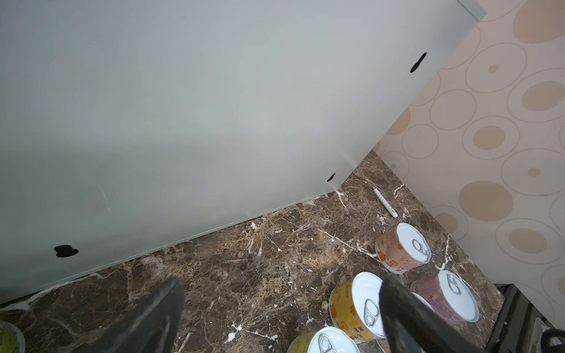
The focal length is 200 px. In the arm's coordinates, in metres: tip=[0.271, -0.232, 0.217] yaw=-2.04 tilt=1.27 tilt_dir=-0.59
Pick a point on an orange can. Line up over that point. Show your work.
Orange can: at (403, 250)
Spot straight below the gripper: (213, 347)
Error right in the image ≈ 0.300 m
Error up in the image ≈ 0.129 m
Image right, in the arm's axes = (cos(yaw), sin(yaw)) = (cos(-2.04), sin(-2.04)) = (-0.452, -0.892)
Image up, in the arm's axes = (-sin(yaw), cos(yaw)) = (0.892, -0.452)
Move = error right × image right + error up × image up = 0.300 × (-0.452, -0.892) + 0.129 × (0.892, -0.452) = (-0.021, -0.326) m
Target = tip + move = (0.271, -0.232) + (-0.021, -0.326) = (0.250, -0.558) m
Distance to move = √((-0.021)² + (-0.326)²) = 0.327 m
Lined up before moving (within 0.02 m)? 0.327 ≥ 0.02, so no
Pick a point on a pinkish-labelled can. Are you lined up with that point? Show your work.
Pinkish-labelled can: at (444, 291)
Spot straight below the gripper: (213, 347)
Error right in the image ≈ 0.354 m
Error up in the image ≈ 0.069 m
Image right, in the arm's axes = (cos(yaw), sin(yaw)) = (cos(-2.04), sin(-2.04)) = (-0.452, -0.892)
Image up, in the arm's axes = (-sin(yaw), cos(yaw)) = (0.892, -0.452)
Move = error right × image right + error up × image up = 0.354 × (-0.452, -0.892) + 0.069 × (0.892, -0.452) = (-0.098, -0.347) m
Target = tip + move = (0.271, -0.232) + (-0.098, -0.347) = (0.173, -0.579) m
Distance to move = √((-0.098)² + (-0.347)²) = 0.361 m
Lined up (within 0.02 m)? 0.361 ≥ 0.02, so no
